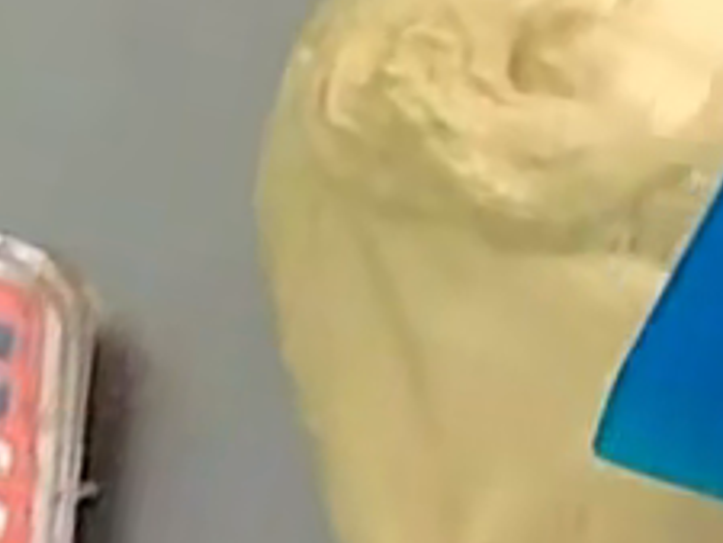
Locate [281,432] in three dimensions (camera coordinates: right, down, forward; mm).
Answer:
(-26, 52, 671)

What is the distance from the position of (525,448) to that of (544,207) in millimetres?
66

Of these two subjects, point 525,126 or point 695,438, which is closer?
point 695,438

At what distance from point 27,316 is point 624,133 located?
190 mm

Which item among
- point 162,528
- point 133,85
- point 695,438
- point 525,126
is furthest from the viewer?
point 133,85

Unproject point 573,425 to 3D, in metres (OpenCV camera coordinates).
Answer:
(0.057, 0.042, 0.551)

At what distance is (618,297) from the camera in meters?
0.551

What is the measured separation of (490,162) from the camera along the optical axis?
21.86 inches

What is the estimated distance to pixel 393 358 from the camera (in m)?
0.575

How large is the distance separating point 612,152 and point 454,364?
7.3cm

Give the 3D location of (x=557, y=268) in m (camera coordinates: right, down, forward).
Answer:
(0.053, -0.001, 0.555)

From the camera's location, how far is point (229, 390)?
669 mm

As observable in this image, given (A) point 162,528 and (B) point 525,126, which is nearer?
(B) point 525,126

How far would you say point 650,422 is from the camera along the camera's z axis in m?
0.477

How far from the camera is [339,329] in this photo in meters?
0.585

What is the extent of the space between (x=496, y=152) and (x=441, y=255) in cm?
3.4

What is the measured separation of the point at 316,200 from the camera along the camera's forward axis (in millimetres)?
589

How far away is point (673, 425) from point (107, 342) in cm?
23.6

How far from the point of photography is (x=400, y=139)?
0.569 metres

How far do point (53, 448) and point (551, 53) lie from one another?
0.614 feet

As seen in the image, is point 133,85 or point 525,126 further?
point 133,85

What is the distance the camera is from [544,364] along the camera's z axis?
0.555m

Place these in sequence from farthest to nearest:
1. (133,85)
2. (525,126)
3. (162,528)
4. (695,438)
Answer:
(133,85) > (162,528) > (525,126) > (695,438)
